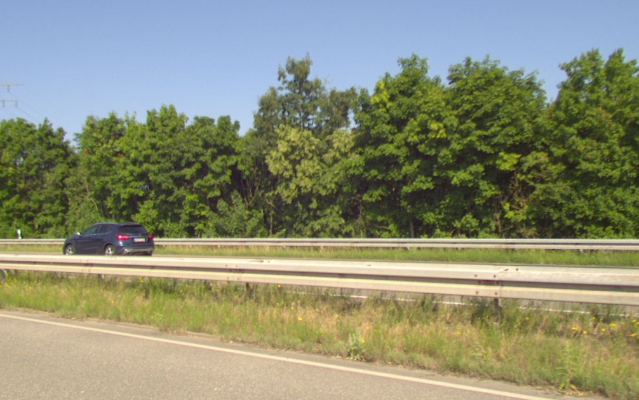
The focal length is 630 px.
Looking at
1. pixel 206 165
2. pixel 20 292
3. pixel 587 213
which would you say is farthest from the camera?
pixel 206 165

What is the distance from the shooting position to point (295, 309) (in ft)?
29.5

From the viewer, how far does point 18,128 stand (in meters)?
49.2

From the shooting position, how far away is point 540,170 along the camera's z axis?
2531 cm

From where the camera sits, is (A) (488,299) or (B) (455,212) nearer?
(A) (488,299)

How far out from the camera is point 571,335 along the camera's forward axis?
7036 mm

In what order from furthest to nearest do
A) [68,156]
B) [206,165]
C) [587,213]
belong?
[68,156] → [206,165] → [587,213]

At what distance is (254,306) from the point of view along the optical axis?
9.09m

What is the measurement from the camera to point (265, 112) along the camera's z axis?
106 feet

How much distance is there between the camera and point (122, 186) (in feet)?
129

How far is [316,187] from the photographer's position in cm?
3021

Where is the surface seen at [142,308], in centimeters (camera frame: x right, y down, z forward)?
(-283, 167, 982)

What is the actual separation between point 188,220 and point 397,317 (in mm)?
30095

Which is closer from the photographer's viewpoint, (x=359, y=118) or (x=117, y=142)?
(x=359, y=118)

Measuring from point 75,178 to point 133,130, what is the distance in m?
11.0

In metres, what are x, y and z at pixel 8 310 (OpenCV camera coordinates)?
(-5.78, 1.98, 11.25)

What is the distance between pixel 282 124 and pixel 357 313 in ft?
86.6

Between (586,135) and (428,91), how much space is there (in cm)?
640

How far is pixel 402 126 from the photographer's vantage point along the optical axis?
28.4 metres

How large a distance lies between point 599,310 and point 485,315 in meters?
1.30

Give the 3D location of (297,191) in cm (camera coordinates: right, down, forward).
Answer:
(-111, -40, 3049)

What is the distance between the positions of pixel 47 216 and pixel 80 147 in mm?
5962
